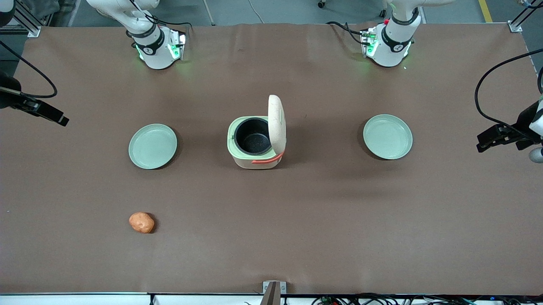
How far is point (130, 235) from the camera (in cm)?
103.6
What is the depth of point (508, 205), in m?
1.046
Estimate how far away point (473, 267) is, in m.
0.976
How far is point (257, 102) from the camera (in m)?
1.223
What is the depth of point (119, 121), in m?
1.207
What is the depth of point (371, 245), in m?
1.009
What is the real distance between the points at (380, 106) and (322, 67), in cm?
31.4
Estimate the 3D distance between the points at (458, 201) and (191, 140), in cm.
107.3
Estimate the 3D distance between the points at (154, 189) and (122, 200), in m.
0.123
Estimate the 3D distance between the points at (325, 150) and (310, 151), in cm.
6.1
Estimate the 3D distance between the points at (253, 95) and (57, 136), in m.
0.853
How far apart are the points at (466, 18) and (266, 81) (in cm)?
224.5
